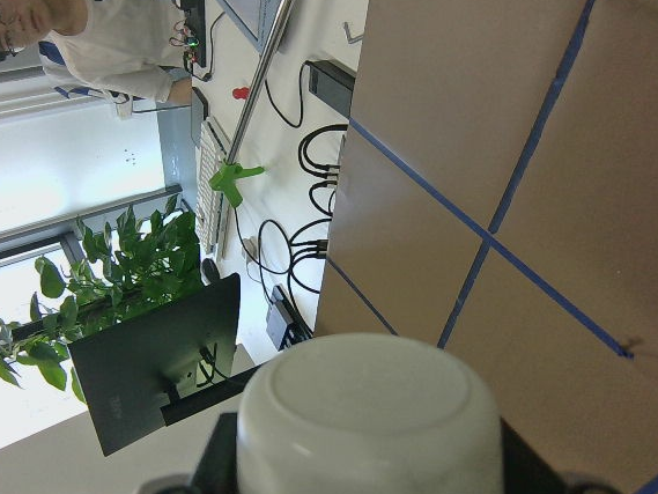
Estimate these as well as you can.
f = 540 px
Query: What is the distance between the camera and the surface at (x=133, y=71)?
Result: approx. 148.5 centimetres
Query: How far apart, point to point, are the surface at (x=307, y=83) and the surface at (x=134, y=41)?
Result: approx. 78.6 centimetres
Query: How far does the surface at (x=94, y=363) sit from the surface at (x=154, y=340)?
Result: approx. 10.7 centimetres
